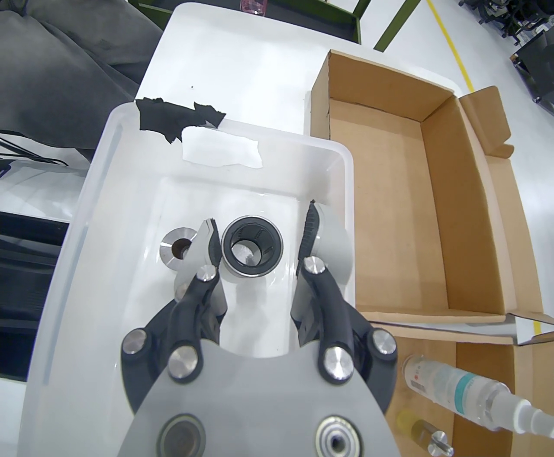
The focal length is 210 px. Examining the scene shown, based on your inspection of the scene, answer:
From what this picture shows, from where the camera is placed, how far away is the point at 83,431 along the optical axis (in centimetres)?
15.4

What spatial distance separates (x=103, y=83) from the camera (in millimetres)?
357

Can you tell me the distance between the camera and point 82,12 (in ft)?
1.153

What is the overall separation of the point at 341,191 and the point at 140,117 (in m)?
0.176

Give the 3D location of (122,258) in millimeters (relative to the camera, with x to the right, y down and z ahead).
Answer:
(-148, 38, 205)

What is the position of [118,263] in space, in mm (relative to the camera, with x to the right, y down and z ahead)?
(-148, 42, 199)

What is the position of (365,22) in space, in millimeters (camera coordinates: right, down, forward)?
(781, -1618, 1556)

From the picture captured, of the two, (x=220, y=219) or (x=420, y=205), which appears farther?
(x=420, y=205)

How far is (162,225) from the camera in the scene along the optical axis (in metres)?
0.230

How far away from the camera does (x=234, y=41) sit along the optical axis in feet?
1.072

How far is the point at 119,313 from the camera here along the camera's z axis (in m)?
0.197

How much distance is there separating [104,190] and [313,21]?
0.903 meters

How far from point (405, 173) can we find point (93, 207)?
0.378m

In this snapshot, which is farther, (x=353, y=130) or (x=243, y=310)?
(x=353, y=130)

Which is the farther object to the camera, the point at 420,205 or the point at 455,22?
the point at 455,22

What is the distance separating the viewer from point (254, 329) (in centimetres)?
21.9

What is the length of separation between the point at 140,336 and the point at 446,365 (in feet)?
0.931

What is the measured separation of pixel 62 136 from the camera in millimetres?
357

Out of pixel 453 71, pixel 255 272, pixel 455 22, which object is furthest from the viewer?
pixel 455 22

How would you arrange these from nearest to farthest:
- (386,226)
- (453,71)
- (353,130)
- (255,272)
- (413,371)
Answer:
(255,272)
(413,371)
(386,226)
(353,130)
(453,71)

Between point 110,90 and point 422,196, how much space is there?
574 mm

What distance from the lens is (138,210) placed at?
0.732 feet

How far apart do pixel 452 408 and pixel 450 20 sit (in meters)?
3.633
